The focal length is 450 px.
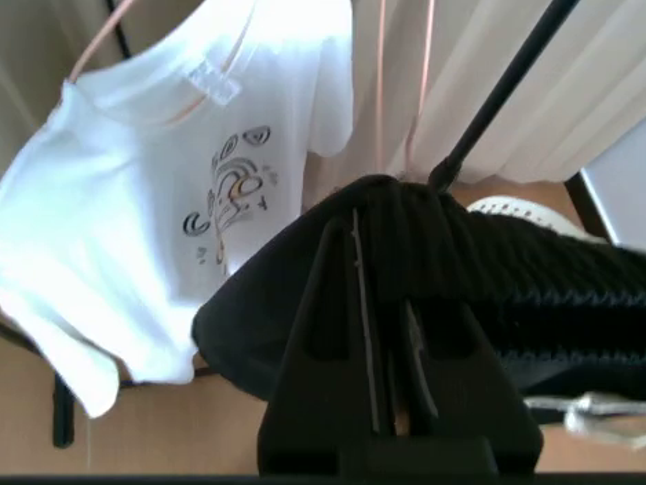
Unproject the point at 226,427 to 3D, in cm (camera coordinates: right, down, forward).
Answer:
(-25.2, 48.5, 119.4)

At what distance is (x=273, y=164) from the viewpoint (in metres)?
0.63

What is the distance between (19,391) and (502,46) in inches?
55.94

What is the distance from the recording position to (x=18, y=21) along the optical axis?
0.72m

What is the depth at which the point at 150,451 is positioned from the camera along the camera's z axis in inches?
45.14

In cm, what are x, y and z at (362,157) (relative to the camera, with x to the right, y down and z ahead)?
(11.7, -25.0, 132.7)

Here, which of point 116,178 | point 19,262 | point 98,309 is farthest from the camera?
point 98,309

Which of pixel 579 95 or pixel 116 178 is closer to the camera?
pixel 116 178

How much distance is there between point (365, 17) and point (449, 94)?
34.2 centimetres

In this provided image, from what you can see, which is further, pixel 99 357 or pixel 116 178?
pixel 99 357

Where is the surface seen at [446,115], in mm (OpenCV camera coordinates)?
(327, -337, 1182)

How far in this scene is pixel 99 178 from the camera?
1.110ft

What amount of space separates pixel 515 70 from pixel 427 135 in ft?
2.75

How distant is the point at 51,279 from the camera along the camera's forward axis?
343mm

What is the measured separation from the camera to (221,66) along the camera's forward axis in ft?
1.32

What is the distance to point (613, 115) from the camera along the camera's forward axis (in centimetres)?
128.5

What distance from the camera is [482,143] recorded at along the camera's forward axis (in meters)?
1.34

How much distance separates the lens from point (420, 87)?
101.2 cm

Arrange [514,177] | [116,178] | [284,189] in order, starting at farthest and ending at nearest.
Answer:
1. [514,177]
2. [284,189]
3. [116,178]

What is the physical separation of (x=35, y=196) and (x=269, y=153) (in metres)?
0.34

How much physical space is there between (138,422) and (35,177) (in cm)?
105.9

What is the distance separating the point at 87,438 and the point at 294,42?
3.648 feet

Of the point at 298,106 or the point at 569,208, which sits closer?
the point at 298,106
